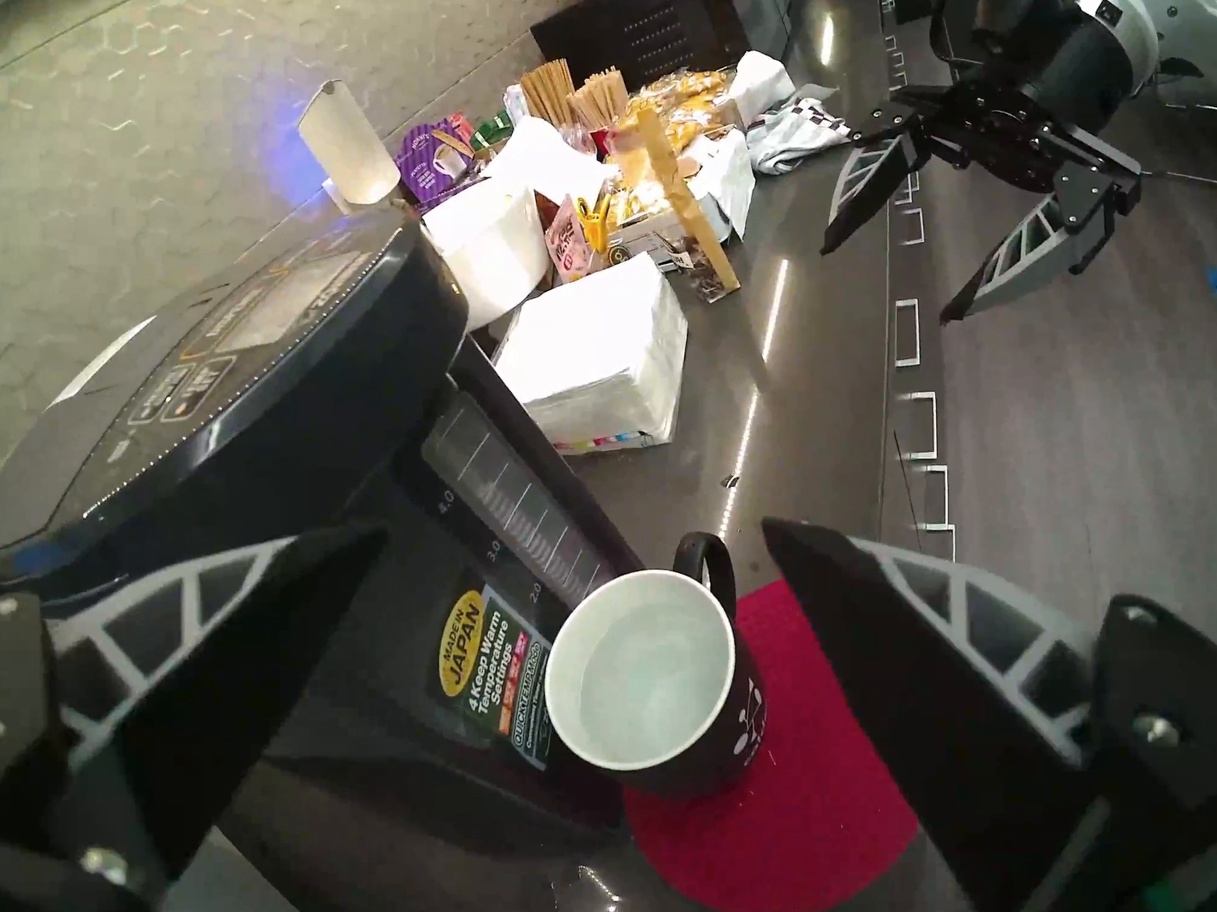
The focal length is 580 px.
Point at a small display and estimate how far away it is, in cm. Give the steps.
Position in the image: (308, 287)
Endpoints: (226, 351), (350, 253)
Apparent size = sqrt((350 - 226)^2 + (351 - 253)^2) = 158 px
Actual size ≈ 4.7 cm
Distance from the camera = focal length * actual size / apparent size = 580 * 4.7 / 158 = 17.3 cm
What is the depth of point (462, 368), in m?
0.273
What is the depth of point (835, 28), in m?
1.216
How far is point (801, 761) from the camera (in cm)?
28.9
